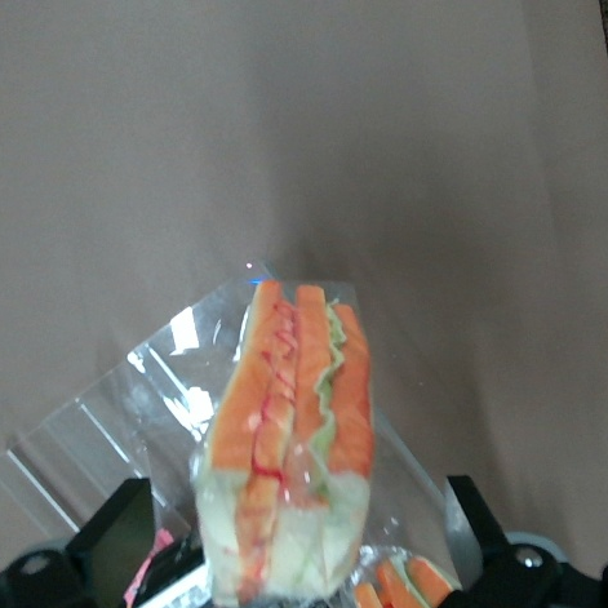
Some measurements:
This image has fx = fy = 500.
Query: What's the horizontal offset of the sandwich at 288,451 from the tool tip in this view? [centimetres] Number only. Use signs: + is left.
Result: 0.3
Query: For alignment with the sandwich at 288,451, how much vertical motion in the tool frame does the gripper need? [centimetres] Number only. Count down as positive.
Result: -1.7
